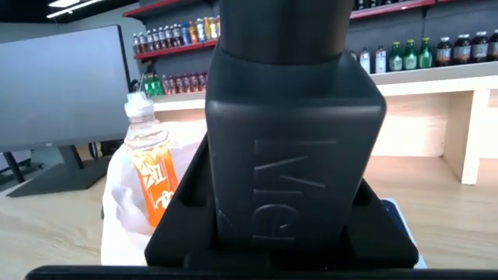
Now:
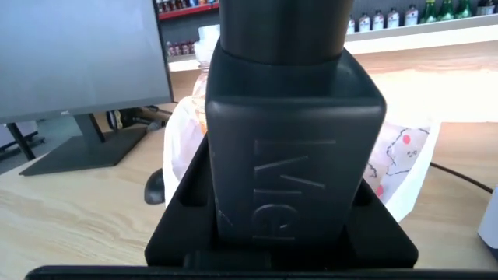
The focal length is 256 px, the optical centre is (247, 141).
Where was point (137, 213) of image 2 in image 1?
[92, 227]
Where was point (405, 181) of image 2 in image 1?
hidden
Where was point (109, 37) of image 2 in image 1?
[89, 85]
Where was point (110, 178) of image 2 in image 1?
[80, 199]
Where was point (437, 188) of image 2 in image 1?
hidden
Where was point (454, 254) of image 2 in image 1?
hidden
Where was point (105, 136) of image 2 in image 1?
[84, 163]
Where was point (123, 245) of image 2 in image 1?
[75, 250]
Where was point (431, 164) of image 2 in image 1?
hidden
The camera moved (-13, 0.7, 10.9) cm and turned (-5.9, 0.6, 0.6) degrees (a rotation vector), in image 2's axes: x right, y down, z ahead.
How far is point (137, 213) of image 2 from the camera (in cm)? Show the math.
Match in image 1: (92, 227)
Lens distortion: small
With the camera's turn undone = (92, 227) rotated by (5.9, -0.6, -0.6) degrees = (94, 201)
Shift in x = 94 − 137 = -43 px
Pixels from centre = 94 − 247 = -153 px
Depth = (focal length × move right − pixels from centre × move ahead) ÷ shift = (256 × (-13) − (-153) × 10.9) ÷ (-43) = (-3328 − (-1667.7)) ÷ (-43) = -1660.3 ÷ (-43) = 38.6 cm
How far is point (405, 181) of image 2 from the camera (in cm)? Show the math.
Match in image 1: hidden, so can't triangulate
Depth ≈ 24.9 cm
